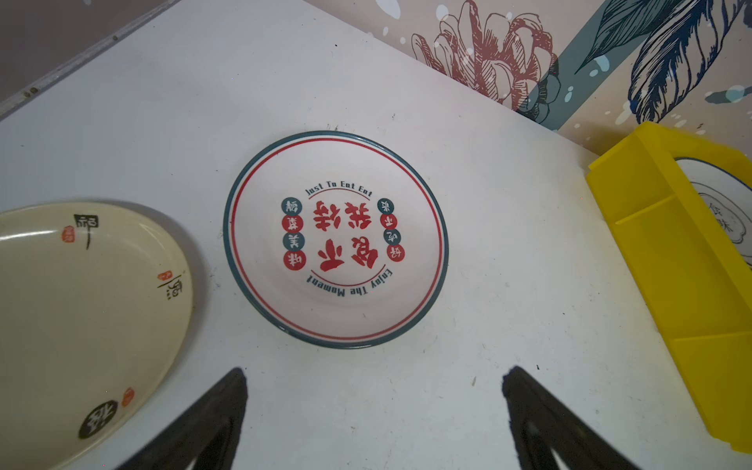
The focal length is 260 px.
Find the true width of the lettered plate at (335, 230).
20 cm

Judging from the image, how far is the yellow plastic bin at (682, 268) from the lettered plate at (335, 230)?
41 cm

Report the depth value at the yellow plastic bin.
31 cm

